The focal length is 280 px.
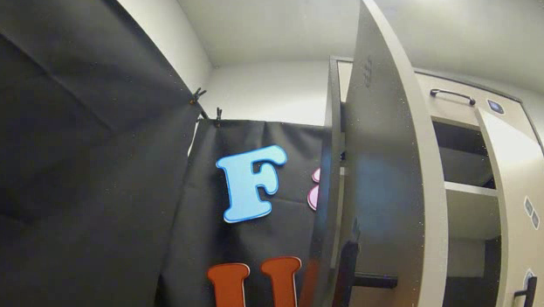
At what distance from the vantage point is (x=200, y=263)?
841 mm

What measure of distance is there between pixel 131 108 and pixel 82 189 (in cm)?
30.0

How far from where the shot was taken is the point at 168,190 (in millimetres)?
972

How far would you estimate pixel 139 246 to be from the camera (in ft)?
2.513

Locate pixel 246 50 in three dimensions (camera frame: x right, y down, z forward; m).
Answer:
(-0.161, -0.918, 2.069)

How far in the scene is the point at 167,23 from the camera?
1.509 metres

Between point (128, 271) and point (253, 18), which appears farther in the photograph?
point (253, 18)

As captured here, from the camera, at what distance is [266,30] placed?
1.867 m

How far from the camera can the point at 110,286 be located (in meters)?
0.614

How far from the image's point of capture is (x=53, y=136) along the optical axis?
1.572ft

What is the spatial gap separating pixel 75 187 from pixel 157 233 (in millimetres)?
402

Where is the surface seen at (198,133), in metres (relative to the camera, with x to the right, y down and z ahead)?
(-0.316, -0.105, 1.209)

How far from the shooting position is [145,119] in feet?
2.652

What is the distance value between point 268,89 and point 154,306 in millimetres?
1629

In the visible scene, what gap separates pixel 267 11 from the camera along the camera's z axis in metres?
1.699

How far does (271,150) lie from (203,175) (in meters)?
0.277

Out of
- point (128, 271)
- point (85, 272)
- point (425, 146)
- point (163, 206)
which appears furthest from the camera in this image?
point (163, 206)

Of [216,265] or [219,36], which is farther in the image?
[219,36]

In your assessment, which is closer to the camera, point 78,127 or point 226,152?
point 78,127

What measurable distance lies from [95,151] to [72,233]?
24.5cm

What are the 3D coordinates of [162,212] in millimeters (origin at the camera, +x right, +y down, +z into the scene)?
(-383, 232, 923)

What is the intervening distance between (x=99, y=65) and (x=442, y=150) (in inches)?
32.27

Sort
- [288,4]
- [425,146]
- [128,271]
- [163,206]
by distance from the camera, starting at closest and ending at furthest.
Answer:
[425,146], [128,271], [163,206], [288,4]
